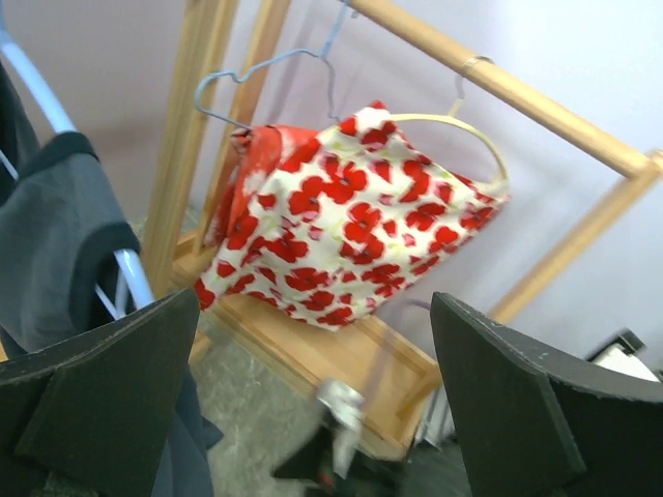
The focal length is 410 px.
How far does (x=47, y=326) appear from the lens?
25.4 centimetres

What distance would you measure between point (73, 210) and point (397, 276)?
0.53 meters

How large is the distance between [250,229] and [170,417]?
39.4 cm

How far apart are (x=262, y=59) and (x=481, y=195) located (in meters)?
0.39

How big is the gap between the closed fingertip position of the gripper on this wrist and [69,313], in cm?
18.2

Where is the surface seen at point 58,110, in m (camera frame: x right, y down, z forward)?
(-0.161, -0.084, 0.238)

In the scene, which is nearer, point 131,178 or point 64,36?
point 64,36

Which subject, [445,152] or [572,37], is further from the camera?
[445,152]

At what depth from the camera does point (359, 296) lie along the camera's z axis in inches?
27.65

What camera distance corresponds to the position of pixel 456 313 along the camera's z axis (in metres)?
0.12

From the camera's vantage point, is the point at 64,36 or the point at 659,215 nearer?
the point at 64,36

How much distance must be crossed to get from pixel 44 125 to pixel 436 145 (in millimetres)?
587

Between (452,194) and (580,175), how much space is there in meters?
0.22

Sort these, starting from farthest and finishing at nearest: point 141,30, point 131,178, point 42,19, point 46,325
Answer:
point 131,178, point 141,30, point 42,19, point 46,325

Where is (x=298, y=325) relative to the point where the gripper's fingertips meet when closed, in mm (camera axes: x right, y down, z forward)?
(-57, 133, 671)

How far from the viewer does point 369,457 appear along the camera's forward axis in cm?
40.7

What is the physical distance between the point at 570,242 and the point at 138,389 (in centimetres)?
52.8

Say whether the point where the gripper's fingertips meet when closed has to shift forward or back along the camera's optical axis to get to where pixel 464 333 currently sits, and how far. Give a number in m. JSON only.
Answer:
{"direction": "back", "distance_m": 0.038}

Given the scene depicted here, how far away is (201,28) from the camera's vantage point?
0.39 metres

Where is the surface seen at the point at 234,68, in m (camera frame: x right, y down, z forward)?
(-0.177, -0.339, 0.749)

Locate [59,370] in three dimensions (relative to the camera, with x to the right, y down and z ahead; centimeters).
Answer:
(-5.1, 2.2, 7.6)

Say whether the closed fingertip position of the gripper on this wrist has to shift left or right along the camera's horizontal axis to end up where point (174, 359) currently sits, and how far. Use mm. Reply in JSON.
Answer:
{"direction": "left", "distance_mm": 43}

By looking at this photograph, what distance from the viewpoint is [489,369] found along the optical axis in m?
0.09

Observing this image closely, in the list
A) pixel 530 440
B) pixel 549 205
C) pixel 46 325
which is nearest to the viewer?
pixel 530 440

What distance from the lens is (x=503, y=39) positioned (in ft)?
1.94

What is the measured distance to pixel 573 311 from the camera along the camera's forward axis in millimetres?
748

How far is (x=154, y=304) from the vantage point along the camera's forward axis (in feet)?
0.40
